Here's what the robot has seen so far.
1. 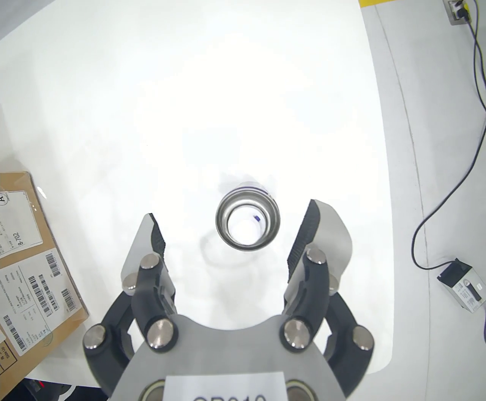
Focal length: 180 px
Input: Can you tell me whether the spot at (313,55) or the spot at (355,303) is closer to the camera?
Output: It looks like the spot at (313,55) is nearer.
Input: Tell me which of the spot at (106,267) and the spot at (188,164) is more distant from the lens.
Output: The spot at (106,267) sits farther back.
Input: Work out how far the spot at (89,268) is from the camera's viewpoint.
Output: Around 25.4 cm.
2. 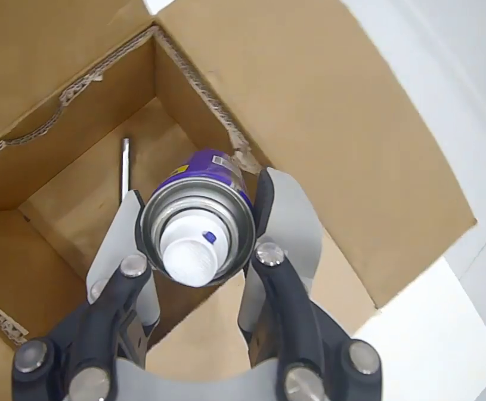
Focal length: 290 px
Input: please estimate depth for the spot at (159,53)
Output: It's about 22.4 cm away.
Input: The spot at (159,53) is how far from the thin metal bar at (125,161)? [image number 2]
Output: Looks like 15.1 cm.
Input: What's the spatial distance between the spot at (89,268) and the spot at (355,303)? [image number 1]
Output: approx 36.4 cm
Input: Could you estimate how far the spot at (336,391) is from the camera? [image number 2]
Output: Depth: 7.0 cm.
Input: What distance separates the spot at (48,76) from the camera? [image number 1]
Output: Depth: 21.3 cm.
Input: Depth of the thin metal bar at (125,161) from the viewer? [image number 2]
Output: Somewhere near 33.0 cm.
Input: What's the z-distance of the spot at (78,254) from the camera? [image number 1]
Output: Roughly 25.2 cm from the viewpoint.
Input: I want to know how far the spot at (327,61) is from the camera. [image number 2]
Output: About 23.1 cm.
